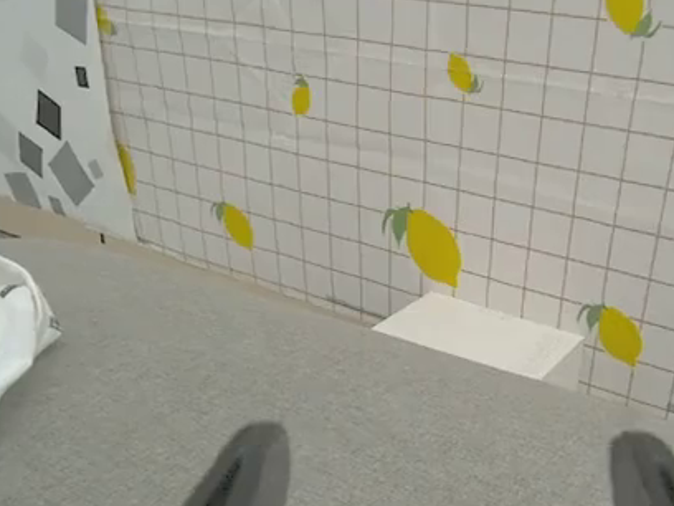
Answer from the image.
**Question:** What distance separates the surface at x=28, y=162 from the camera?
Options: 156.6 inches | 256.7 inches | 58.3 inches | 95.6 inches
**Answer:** 58.3 inches

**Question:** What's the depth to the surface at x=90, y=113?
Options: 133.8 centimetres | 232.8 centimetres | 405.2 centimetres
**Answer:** 133.8 centimetres

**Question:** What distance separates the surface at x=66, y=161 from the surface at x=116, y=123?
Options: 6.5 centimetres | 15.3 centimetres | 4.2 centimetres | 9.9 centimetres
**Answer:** 15.3 centimetres

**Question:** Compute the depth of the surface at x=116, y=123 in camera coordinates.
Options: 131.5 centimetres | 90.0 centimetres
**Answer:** 131.5 centimetres

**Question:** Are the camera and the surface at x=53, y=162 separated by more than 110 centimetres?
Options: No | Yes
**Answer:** Yes

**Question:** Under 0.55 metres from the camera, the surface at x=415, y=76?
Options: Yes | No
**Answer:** No

